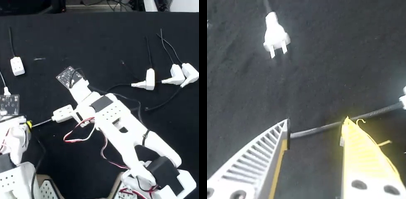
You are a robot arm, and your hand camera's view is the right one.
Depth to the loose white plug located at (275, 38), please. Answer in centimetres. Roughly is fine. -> Roughly 19 cm.
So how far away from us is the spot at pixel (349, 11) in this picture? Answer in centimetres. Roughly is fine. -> The depth is 19 cm.
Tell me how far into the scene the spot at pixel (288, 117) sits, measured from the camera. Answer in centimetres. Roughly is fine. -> About 18 cm.
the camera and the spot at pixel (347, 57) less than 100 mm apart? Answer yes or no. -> no
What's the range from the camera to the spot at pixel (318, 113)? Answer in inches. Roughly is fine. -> It's about 7 in away.
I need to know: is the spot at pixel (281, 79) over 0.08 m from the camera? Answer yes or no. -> yes
